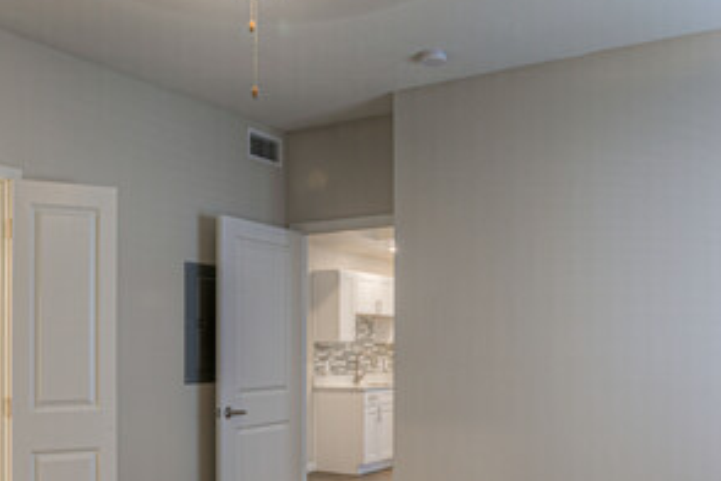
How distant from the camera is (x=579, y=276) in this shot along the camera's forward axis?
12.7ft

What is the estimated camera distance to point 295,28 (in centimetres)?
370

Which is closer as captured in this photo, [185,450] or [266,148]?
[185,450]

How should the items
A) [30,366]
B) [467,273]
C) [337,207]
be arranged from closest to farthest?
[30,366] < [467,273] < [337,207]

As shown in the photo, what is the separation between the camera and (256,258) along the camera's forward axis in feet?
16.1

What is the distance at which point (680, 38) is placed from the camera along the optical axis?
148 inches

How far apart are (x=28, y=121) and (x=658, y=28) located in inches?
116

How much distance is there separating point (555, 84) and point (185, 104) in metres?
2.10

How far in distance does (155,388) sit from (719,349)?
9.46 feet

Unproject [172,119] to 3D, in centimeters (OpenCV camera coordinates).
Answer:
(-107, -67, 458)

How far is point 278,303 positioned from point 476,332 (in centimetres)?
146

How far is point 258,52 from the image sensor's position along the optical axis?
13.2ft

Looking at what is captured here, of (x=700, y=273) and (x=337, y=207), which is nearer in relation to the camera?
(x=700, y=273)

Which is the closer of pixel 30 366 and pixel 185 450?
pixel 30 366

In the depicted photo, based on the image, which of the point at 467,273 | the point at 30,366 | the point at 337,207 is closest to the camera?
the point at 30,366

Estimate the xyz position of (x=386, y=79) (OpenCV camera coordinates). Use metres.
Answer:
(0.14, -0.85, 4.38)

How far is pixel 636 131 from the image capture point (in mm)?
3827

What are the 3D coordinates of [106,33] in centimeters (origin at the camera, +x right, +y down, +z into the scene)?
(-118, -94, 377)

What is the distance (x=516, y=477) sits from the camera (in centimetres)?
392

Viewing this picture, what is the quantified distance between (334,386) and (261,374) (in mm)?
3385

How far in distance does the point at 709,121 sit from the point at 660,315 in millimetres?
904

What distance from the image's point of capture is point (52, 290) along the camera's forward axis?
366cm

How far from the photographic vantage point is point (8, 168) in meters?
3.68
